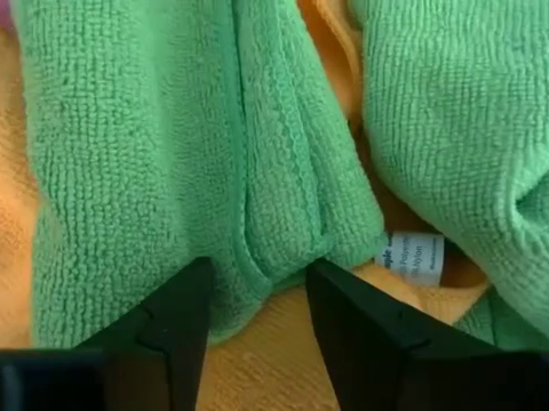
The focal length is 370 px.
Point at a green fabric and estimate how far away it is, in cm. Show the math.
Location: (192, 158)
Edges: (36, 175), (355, 155)
Span in the image = sqrt((355 - 36)**2 + (175 - 155)**2) = 320 px
Real span ~ 8.9 cm
Depth = focal length * real span / span in the image = 370 * 8.9 / 320 = 10.3 cm
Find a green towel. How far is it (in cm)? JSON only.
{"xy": [482, 66], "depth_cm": 10.0}
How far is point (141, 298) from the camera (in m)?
0.100
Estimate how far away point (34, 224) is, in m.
0.106
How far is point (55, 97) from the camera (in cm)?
9.9
